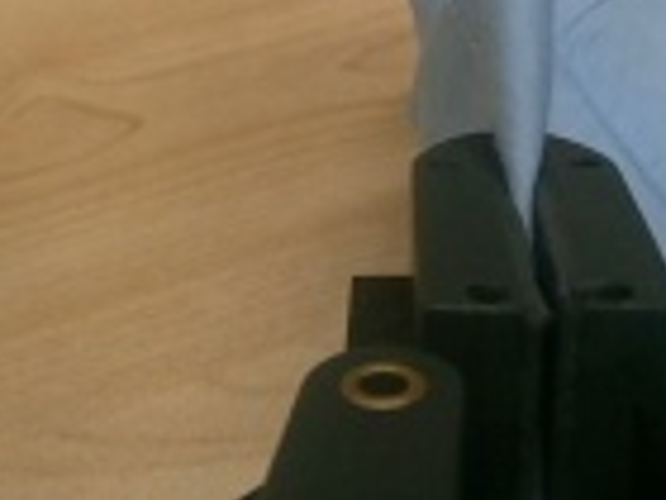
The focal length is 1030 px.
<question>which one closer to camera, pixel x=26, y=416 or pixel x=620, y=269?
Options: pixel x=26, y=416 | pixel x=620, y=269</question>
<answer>pixel x=620, y=269</answer>
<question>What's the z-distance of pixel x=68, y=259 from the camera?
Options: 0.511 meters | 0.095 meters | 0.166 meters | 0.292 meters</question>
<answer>0.166 meters</answer>
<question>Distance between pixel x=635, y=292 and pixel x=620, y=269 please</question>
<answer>0.003 meters</answer>
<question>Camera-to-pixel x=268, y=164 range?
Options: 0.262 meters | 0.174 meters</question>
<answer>0.174 meters</answer>
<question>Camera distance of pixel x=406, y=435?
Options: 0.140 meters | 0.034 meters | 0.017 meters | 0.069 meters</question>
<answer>0.069 meters</answer>
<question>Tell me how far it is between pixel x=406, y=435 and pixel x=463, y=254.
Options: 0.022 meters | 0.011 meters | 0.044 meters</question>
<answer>0.022 meters</answer>
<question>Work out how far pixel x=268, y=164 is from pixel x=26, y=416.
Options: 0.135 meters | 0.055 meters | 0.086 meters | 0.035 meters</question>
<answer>0.055 meters</answer>
